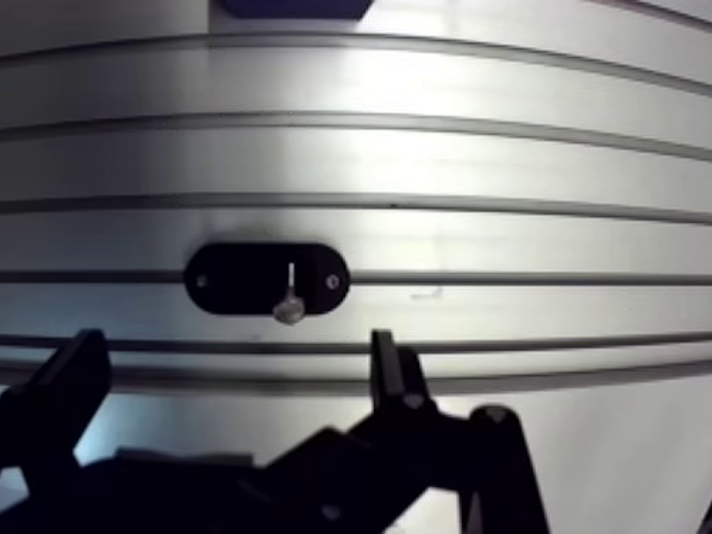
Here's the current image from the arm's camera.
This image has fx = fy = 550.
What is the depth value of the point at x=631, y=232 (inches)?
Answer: 14.2 in.
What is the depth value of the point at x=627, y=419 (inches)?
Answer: 15.6 in.
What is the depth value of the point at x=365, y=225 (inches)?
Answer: 13.5 in.
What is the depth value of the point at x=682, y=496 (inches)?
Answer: 17.0 in.
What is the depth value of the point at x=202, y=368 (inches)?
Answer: 14.2 in.
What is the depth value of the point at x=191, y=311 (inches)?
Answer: 13.7 in.
